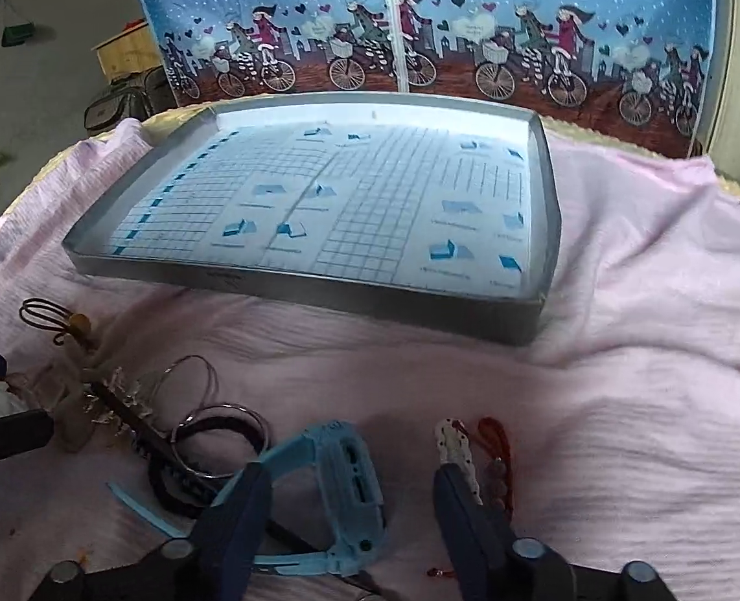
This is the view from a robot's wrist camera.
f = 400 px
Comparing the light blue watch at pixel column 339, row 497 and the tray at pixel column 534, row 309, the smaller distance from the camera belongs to the light blue watch.
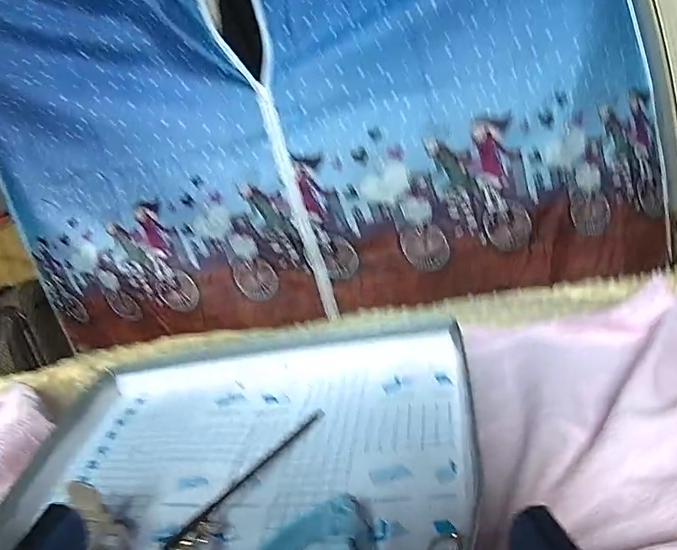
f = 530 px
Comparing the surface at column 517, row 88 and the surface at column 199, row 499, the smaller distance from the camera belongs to the surface at column 199, row 499.
